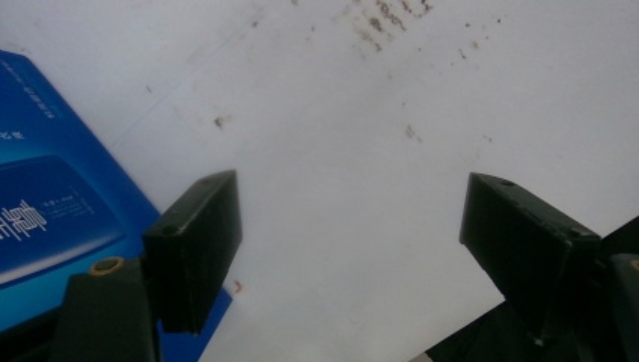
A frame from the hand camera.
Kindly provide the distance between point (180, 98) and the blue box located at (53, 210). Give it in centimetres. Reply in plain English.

The real-world distance between point (180, 98) and the blue box located at (53, 210) is approximately 11.0 centimeters.

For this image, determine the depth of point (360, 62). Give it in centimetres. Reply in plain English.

Point (360, 62) lies at roughly 23.7 centimeters from the camera.

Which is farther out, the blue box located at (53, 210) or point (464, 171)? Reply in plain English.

Checking the blue box located at (53, 210) against point (464, 171), the farther from the camera turns out to be point (464, 171).

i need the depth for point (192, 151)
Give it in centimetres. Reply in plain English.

The distance between the lens and point (192, 151) is 25.4 centimeters.

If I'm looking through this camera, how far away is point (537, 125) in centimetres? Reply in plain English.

Seen from the camera, point (537, 125) lies at a depth of 24.1 centimeters.

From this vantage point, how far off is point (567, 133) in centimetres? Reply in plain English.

Seen from the camera, point (567, 133) lies at a depth of 24.2 centimeters.

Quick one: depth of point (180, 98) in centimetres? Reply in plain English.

Looking through the camera, point (180, 98) is about 24.7 centimeters away.

